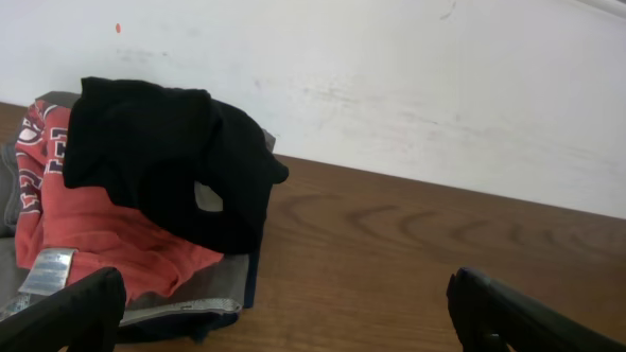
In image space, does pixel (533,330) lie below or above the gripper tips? In the camera image, pixel (533,330) is below the gripper tips.
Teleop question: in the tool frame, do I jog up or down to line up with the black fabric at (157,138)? It's down in the gripper's frame.
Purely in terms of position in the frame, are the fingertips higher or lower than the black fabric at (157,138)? The fingertips are lower in the frame.
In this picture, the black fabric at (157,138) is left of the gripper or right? Left for the black fabric at (157,138).
